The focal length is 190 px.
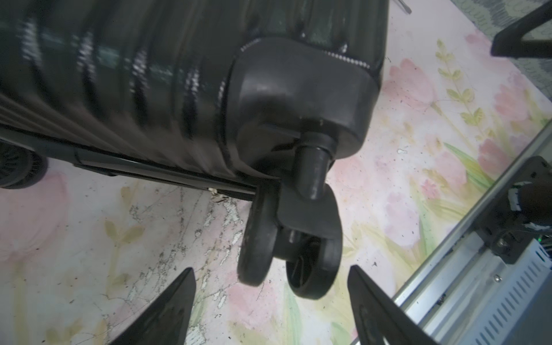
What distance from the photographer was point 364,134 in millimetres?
89

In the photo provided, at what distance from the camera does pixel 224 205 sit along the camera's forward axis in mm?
273

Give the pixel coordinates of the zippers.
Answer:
(167, 175)

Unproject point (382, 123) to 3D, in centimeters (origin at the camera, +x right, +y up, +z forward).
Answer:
(18.9, 7.3, 33.6)

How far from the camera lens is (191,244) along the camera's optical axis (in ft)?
0.845

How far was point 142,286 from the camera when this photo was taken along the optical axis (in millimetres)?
241

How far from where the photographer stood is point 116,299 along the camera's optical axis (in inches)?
9.24

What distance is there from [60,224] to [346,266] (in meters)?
0.384

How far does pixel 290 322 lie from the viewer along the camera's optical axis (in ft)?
0.814

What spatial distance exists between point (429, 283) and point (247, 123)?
0.353 meters

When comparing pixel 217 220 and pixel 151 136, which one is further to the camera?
pixel 217 220

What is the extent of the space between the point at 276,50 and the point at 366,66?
3.7 centimetres

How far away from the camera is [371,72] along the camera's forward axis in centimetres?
8.0

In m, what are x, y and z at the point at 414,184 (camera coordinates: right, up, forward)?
(0.229, -0.024, 0.314)

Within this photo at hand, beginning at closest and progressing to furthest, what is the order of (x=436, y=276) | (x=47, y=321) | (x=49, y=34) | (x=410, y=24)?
(x=49, y=34) → (x=47, y=321) → (x=436, y=276) → (x=410, y=24)

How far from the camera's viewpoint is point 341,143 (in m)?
0.089

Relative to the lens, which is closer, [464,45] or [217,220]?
[217,220]

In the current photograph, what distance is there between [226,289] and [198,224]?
0.285 ft
